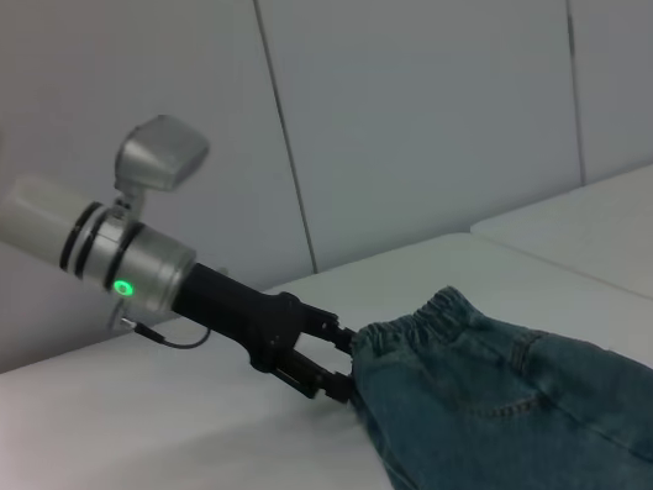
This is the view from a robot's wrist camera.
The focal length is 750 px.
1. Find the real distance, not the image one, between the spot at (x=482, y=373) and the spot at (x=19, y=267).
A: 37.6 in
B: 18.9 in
B: 18.9 in
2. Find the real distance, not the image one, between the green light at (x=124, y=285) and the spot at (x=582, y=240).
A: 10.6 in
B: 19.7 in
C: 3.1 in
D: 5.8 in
B: 19.7 in
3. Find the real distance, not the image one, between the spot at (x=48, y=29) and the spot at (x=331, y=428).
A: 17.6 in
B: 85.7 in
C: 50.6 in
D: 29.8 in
A: 17.6 in
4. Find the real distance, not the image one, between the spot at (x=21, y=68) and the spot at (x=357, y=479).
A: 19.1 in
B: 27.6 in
A: 19.1 in
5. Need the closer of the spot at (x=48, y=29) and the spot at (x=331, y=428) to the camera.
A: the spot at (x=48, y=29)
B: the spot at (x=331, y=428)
B: the spot at (x=331, y=428)
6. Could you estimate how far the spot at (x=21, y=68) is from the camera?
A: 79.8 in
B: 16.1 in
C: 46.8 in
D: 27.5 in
D: 27.5 in
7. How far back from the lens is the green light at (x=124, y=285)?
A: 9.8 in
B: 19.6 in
B: 19.6 in
